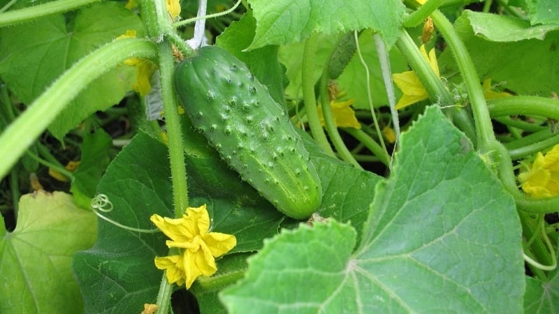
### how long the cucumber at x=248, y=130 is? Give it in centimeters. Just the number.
10.4

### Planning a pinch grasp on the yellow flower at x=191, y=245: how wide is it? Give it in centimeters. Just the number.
4.2

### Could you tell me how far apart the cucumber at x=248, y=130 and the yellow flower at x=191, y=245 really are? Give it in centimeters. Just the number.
6.8

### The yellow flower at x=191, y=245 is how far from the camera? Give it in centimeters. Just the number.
48.4

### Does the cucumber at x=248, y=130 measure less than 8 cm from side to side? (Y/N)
Y.

